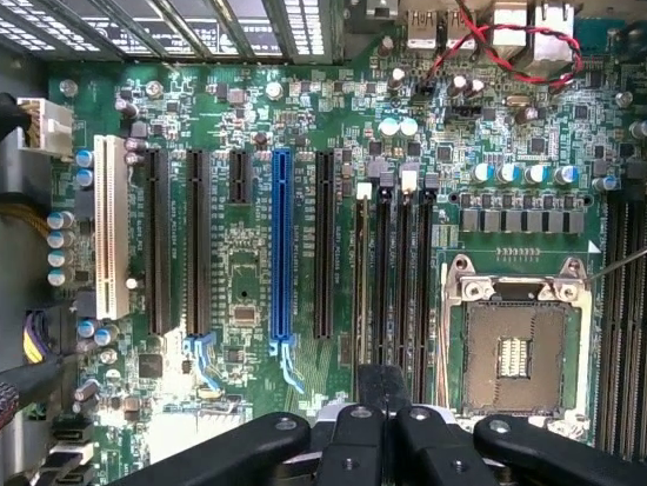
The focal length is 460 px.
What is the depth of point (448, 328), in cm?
23.1
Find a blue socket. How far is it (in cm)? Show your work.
Pixel: (280, 247)
Opposite edges: (280, 343), (282, 148)
Span in pixels = √((282 - 280)² + (343 - 148)²) = 195 px
Real span ≈ 9.2 cm
Depth = focal length · real span / span in pixels = 460 · 9.2 / 195 = 21.7 cm
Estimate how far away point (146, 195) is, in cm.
21.7
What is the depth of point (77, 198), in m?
0.22
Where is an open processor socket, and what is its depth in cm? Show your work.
Pixel: (513, 352)
Opposite edges: (465, 340), (590, 343)
Span in pixels = √((590 - 465)² + (343 - 340)²) = 125 px
Real span ≈ 6.3 cm
Depth = focal length · real span / span in pixels = 460 · 6.3 / 125 = 23.2 cm
